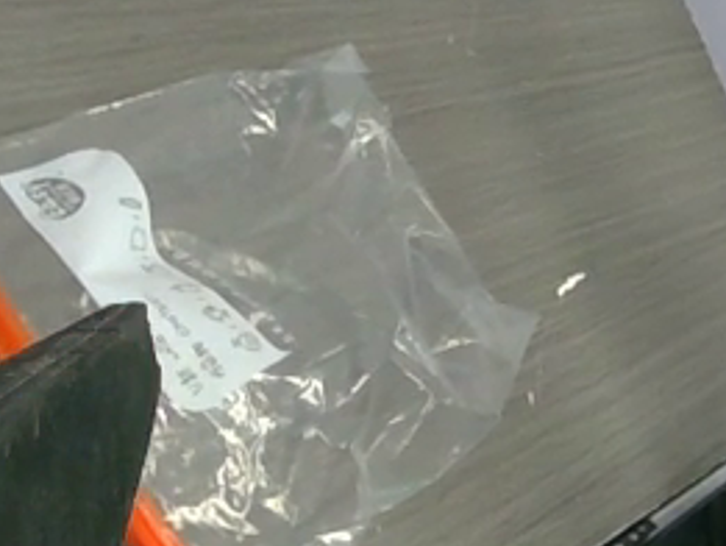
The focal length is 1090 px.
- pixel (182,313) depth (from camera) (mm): 473
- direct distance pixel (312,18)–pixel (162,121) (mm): 133
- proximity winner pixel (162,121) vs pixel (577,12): pixel (162,121)
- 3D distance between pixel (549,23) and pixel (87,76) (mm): 366
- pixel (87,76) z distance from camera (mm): 555
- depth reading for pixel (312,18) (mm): 652
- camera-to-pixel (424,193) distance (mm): 649
